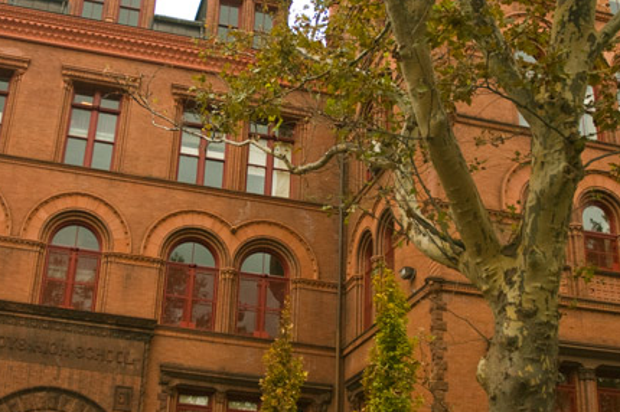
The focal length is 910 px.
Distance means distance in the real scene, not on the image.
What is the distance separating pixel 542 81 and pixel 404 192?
2146mm

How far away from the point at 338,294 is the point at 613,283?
7.06 metres

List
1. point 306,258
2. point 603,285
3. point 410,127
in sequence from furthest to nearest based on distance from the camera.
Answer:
1. point 306,258
2. point 603,285
3. point 410,127

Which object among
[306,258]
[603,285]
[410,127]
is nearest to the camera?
[410,127]

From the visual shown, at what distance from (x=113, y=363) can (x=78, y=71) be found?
8411 millimetres

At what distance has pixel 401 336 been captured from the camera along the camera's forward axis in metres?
17.7

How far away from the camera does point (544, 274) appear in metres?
9.51

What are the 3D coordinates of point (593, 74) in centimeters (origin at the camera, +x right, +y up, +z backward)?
(327, 153, -1069)

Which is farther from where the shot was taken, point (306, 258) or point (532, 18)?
point (306, 258)

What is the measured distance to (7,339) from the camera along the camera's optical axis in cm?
2142

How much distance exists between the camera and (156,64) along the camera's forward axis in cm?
2591

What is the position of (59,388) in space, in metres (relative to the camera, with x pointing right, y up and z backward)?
(-5.98, -4.36, -21.30)

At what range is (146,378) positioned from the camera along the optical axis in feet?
72.5

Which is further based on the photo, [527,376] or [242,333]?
[242,333]

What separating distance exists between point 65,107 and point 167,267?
17.6 ft

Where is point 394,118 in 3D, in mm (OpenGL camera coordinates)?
(1306, 1358, -14217)

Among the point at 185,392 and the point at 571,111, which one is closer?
the point at 571,111

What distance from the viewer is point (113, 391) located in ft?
71.1

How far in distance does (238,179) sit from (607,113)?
14.9 meters

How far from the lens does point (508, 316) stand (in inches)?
372

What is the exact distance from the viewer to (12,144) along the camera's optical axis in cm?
2375

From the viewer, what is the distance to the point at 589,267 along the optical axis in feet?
40.6

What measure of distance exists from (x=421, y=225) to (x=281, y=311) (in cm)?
1236
